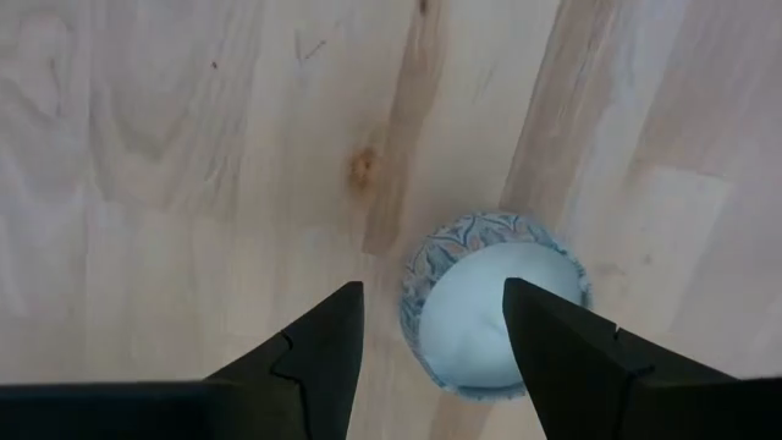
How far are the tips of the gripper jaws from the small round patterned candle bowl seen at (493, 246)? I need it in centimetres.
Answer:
About 3 centimetres straight-line.
